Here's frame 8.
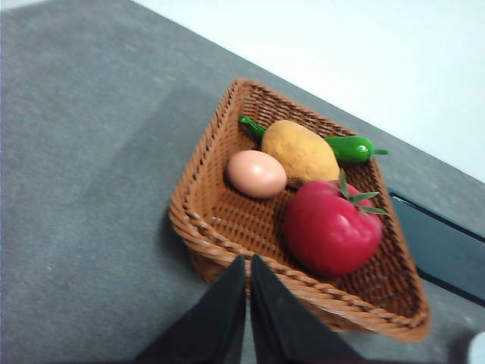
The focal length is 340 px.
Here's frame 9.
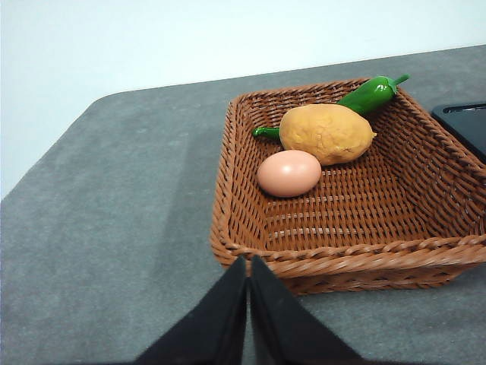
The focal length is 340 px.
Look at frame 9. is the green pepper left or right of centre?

right

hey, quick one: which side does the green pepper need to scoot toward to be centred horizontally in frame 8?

left

